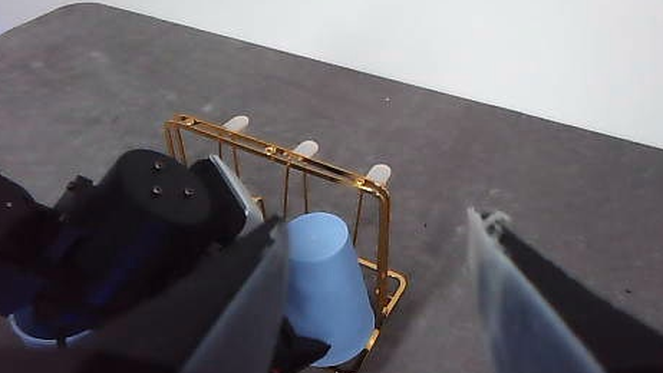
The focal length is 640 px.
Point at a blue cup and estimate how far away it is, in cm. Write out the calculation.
Location: (327, 307)
Opposite edges: (299, 217), (345, 362)
Span in the image = sqrt((345 - 299)^2 + (362 - 217)^2) = 152 px
Actual span: about 13.3 cm
Depth = focal length * actual span / span in the image = 640 * 13.3 / 152 = 56.0 cm
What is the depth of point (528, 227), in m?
0.745
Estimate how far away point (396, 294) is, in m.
0.647
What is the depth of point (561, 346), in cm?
8.8
